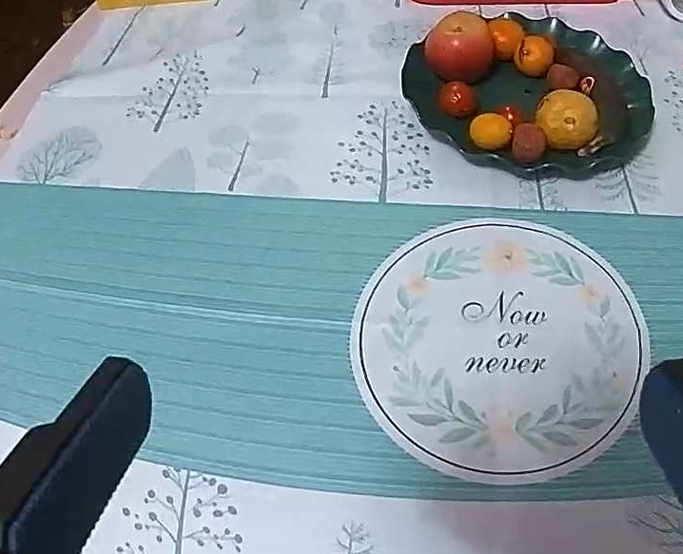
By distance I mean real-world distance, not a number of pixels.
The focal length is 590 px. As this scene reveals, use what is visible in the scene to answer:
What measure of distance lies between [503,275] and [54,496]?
1.200 ft

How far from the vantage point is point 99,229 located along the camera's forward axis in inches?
18.29

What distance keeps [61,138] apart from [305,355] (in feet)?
1.189

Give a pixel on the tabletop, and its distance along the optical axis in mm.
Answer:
(241,315), 407 mm

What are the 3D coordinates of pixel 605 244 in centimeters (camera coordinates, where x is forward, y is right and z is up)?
(41.3, 20.0, 2.1)

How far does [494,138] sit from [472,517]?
292 millimetres

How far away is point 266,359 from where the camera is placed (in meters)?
0.385

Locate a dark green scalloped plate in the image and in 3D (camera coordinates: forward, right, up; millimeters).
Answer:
[631,116], at (473, 264, 142)

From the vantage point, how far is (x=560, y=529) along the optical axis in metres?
0.301

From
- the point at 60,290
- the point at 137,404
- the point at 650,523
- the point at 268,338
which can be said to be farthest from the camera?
the point at 60,290

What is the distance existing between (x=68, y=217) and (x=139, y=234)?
8.0 cm

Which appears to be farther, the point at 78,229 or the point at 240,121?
the point at 240,121

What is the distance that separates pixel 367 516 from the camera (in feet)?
1.048

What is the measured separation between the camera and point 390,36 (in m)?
0.596

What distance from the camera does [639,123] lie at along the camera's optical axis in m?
0.460

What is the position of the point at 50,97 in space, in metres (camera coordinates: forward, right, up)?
(0.589, -0.337, 0.194)

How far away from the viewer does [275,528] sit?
319mm

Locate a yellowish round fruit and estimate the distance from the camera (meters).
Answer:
(566, 118), 0.435 meters

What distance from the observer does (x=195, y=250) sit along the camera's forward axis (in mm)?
444

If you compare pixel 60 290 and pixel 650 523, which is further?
pixel 60 290
